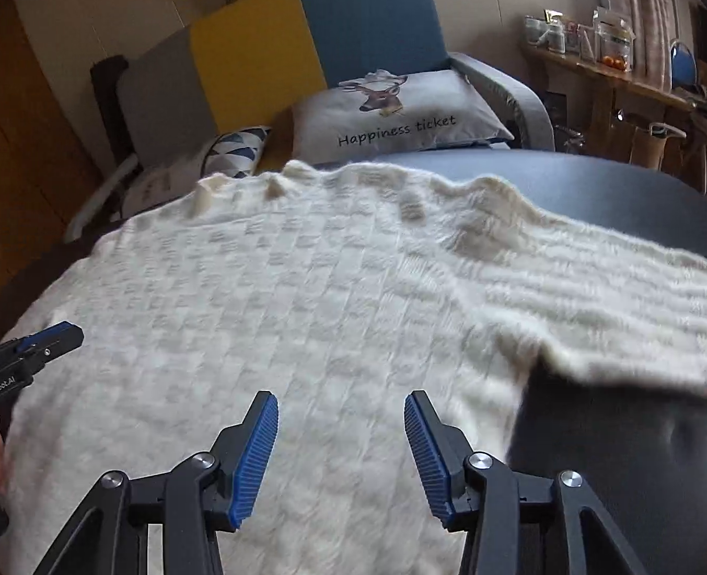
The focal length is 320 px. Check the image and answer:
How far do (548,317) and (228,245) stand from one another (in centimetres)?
24.8

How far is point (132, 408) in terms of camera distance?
0.548 feet

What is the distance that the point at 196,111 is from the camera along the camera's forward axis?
34.07 inches

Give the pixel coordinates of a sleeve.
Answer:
(632, 302)

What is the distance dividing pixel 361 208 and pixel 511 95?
19.18 inches

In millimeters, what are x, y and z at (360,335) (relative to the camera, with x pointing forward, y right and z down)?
(174, 4, 26)

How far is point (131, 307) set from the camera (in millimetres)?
242

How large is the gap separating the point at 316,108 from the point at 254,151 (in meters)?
0.210

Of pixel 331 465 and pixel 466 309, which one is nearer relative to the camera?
pixel 331 465

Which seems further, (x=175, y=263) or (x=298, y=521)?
(x=175, y=263)

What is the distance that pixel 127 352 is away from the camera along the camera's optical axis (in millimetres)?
205

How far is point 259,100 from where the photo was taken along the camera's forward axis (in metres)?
0.852

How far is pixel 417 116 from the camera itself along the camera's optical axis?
66.3cm

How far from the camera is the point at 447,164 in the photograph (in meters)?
0.296

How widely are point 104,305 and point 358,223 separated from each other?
0.267 m

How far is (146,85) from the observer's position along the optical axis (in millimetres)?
792

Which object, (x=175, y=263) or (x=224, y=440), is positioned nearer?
(x=224, y=440)

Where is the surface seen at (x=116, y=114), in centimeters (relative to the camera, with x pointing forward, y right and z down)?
(86.9, -91.1, -71.7)
